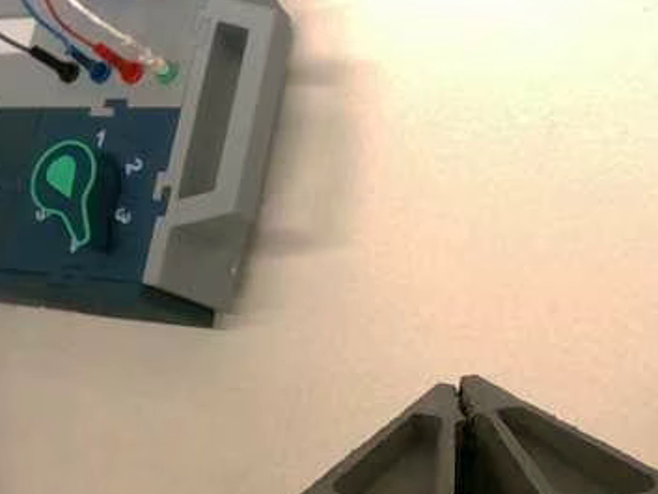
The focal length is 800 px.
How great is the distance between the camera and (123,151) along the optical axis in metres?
0.454

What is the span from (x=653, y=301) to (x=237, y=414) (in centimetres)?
24.6

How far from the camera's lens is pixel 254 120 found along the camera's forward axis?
1.414 feet

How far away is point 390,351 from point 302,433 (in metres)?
0.070

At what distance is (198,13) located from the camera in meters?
0.462

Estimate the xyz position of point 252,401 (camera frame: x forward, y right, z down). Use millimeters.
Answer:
(474, -44, 92)

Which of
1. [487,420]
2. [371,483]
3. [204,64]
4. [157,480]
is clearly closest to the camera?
[371,483]

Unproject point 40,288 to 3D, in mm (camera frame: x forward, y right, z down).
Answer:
(458, -159, 23)

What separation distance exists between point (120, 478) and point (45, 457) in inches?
2.36

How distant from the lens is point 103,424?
0.512 metres

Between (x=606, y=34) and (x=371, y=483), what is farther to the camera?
(x=606, y=34)

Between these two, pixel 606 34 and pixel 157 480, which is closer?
pixel 606 34

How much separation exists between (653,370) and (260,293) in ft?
0.767

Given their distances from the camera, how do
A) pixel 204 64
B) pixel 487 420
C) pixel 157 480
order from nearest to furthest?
pixel 487 420 → pixel 204 64 → pixel 157 480

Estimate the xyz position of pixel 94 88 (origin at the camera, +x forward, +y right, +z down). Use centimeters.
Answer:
(47.8, -13.4, -9.2)

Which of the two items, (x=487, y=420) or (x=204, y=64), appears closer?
(x=487, y=420)

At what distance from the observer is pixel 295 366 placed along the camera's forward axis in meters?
0.468

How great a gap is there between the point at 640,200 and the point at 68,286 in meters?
0.313

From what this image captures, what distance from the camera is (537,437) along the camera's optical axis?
0.105m

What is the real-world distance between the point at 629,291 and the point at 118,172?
28.3 centimetres

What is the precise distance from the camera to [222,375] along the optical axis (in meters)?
0.487

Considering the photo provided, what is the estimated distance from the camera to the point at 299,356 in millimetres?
469

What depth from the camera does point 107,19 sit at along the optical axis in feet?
1.613
